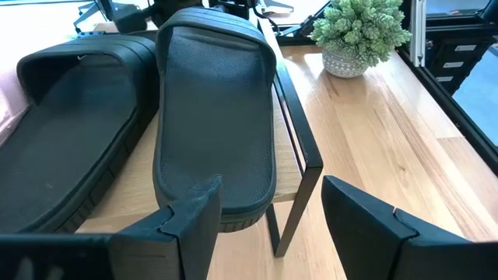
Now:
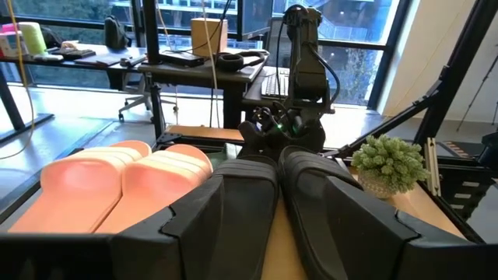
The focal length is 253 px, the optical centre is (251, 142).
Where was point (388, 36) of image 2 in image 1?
out of view
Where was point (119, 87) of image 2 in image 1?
out of view
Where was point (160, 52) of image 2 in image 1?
out of view
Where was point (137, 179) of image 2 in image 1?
out of view
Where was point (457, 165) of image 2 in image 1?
[453, 25]
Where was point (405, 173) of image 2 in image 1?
[375, 39]
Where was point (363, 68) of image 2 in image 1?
out of view
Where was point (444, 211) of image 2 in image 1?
[425, 84]
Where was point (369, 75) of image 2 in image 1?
out of view
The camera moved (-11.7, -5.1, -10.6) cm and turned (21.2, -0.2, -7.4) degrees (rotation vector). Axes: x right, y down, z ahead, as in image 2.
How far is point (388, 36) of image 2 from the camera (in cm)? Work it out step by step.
In image 1: out of view, so can't triangulate
Depth by eye ~ 316.0 cm
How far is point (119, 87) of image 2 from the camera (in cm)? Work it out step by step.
In image 1: out of view, so can't triangulate
Depth by eye ~ 246.3 cm
